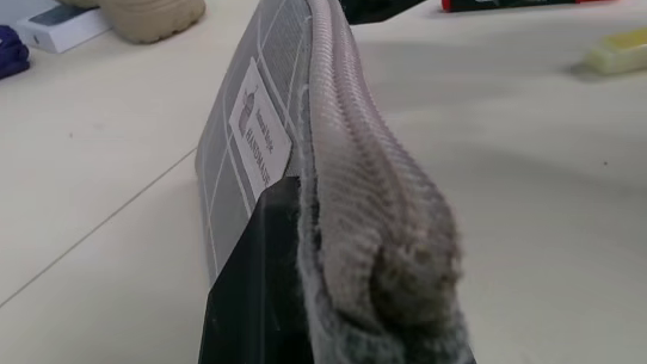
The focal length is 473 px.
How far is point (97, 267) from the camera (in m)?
0.23
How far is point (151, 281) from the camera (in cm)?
21.6
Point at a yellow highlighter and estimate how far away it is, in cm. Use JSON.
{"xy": [612, 52], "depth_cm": 26.2}
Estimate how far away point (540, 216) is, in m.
0.19
